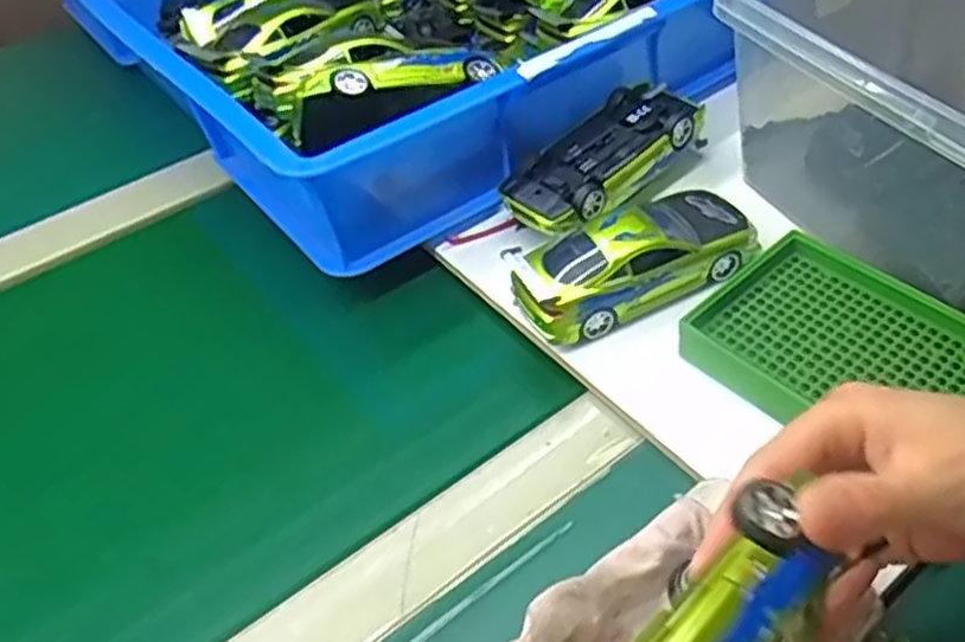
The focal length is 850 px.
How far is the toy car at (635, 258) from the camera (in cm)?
43.9
